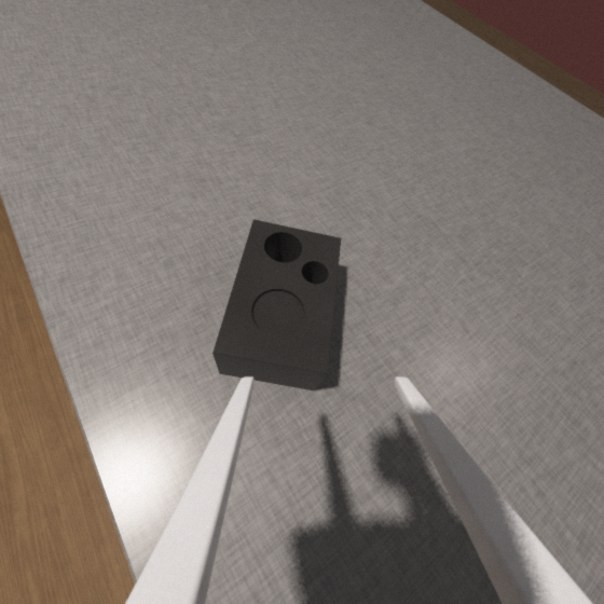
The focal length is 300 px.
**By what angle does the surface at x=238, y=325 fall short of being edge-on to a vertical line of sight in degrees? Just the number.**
90

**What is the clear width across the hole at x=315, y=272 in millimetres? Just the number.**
22

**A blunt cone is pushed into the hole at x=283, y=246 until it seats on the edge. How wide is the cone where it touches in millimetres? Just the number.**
32

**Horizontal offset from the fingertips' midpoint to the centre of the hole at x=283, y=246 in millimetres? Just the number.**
135

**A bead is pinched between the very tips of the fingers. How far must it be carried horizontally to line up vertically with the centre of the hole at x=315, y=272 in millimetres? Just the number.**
113

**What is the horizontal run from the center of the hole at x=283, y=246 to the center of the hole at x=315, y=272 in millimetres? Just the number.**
35

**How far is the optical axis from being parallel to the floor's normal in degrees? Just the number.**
30

